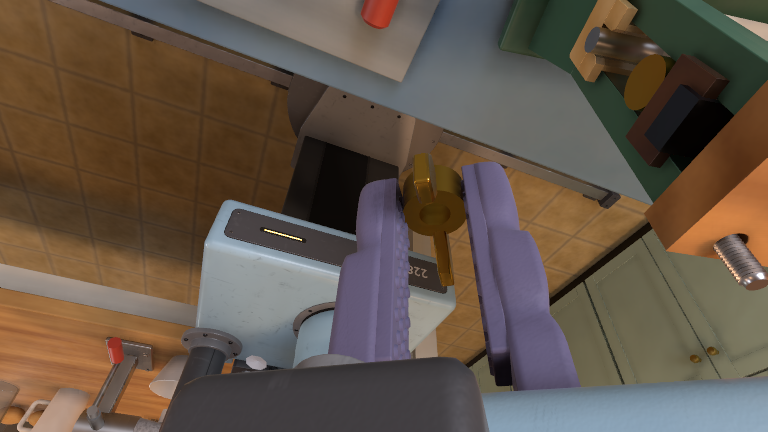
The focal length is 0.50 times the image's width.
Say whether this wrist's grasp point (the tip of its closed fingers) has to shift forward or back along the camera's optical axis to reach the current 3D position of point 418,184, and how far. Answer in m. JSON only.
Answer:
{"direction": "back", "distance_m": 0.028}

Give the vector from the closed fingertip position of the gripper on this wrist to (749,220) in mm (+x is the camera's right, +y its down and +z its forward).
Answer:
(109, 7, 6)

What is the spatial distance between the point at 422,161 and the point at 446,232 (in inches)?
1.18

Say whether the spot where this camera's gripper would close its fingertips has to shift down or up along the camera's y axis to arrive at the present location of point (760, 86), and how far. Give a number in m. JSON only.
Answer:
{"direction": "up", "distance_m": 0.034}

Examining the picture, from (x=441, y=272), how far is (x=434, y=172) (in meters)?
0.03

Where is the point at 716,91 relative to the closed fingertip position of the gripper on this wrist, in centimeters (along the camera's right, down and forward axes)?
(10.6, -3.6, 1.5)

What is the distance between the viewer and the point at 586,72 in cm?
20.5

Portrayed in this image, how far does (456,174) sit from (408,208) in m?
0.02

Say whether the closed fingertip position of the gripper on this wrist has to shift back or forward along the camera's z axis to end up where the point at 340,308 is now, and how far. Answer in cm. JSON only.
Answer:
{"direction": "back", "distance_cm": 3.3}

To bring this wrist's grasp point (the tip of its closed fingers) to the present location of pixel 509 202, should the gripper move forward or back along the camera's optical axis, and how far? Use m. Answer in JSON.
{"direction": "back", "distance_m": 0.023}

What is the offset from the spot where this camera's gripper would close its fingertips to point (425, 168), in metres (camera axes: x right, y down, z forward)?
(0.003, -0.005, -0.026)

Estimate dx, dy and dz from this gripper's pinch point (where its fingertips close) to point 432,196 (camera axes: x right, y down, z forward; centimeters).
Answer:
(0.5, 0.1, -2.5)

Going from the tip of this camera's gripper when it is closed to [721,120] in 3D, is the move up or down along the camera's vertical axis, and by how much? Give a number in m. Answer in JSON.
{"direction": "up", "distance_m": 0.027}

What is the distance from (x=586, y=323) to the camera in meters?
1.76

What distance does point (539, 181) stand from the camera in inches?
60.91

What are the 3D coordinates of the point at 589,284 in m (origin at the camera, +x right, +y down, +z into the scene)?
(0.932, 0.311, 1.798)

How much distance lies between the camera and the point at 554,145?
1.253 feet

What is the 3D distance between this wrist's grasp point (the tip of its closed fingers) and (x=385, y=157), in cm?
105.5

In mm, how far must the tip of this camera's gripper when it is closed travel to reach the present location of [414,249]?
1332

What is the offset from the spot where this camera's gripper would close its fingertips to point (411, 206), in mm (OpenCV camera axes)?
(1, 3, -9)
